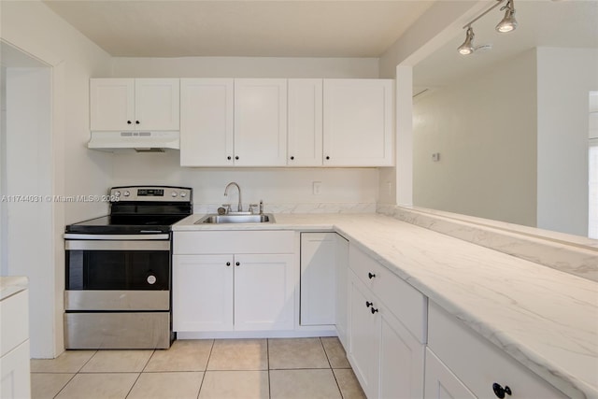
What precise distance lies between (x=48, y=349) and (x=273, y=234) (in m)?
1.64

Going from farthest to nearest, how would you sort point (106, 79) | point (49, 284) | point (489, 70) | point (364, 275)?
point (489, 70) → point (106, 79) → point (49, 284) → point (364, 275)

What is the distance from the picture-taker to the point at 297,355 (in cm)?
196

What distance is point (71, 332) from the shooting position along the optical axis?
200 cm

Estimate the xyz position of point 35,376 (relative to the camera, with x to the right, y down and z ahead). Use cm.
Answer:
(-157, 105, 175)

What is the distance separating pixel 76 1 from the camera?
1.83m

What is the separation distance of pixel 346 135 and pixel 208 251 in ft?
4.59

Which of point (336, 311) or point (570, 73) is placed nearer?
point (336, 311)

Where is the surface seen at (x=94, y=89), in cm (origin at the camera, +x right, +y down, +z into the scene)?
(-159, -86, 229)

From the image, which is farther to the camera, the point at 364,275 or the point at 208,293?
the point at 208,293

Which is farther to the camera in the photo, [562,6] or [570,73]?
[570,73]

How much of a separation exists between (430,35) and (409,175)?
1.02m

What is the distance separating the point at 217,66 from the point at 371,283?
2.33m

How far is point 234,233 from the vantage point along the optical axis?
2.06 meters

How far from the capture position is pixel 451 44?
2.49 metres

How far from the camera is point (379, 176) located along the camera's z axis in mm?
2756

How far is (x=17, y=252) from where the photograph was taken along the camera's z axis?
6.19ft

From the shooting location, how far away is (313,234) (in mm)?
2092

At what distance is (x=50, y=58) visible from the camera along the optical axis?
6.13 ft

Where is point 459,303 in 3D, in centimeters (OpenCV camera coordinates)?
(40, 26, 74)

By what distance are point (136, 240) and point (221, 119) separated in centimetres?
110

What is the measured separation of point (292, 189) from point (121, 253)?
1.43 metres

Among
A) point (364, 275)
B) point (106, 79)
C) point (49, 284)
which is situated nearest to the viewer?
point (364, 275)
